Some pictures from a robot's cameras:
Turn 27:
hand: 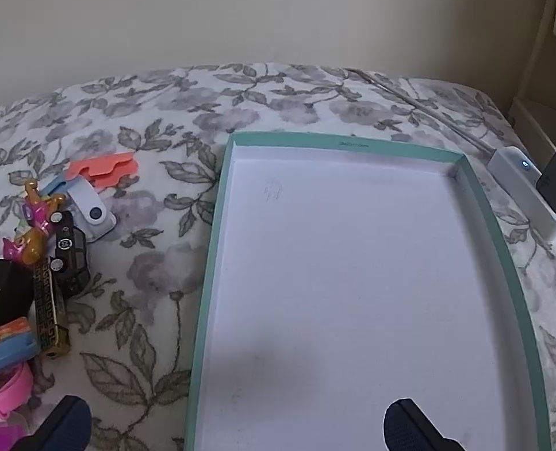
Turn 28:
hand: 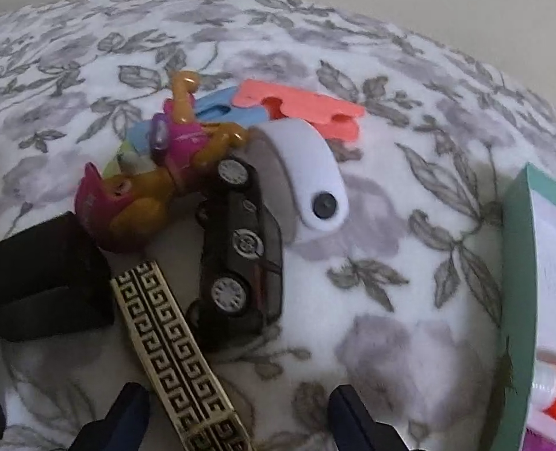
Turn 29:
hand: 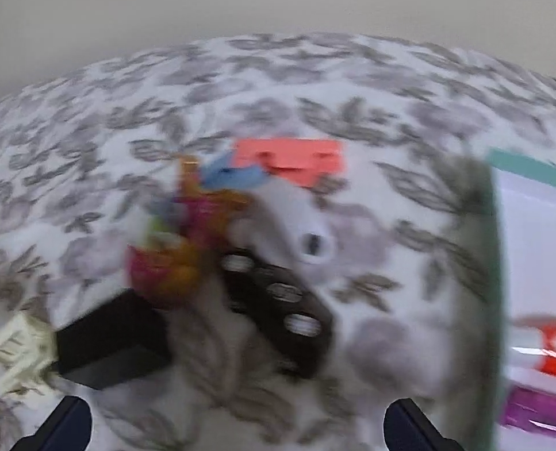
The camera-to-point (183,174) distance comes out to 18.7 cm.
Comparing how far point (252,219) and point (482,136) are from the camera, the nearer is point (252,219).
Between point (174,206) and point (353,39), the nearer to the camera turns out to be point (174,206).
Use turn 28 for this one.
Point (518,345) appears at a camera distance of 11.0 cm.
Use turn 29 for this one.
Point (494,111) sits 26.0 cm from the camera.
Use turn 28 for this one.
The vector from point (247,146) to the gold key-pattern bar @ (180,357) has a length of 8.2 cm.
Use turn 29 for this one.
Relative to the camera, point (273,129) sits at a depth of 26.9 cm.
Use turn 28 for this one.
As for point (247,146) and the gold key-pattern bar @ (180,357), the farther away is point (247,146).
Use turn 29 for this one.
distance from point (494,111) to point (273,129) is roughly 19.5 cm
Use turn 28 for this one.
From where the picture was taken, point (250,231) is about 11.6 cm away.
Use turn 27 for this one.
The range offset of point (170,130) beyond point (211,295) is 15.8 cm.
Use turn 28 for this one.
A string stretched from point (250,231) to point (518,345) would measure 11.3 cm.
